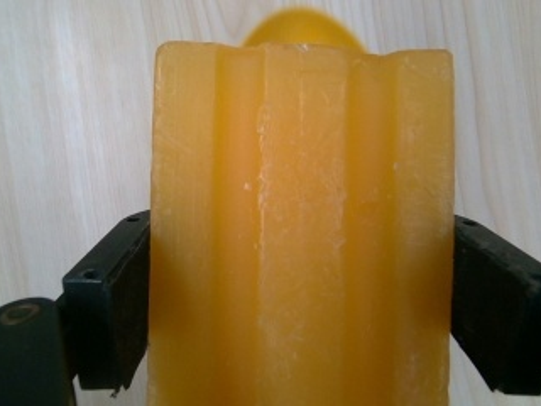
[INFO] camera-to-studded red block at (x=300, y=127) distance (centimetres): studded red block not found
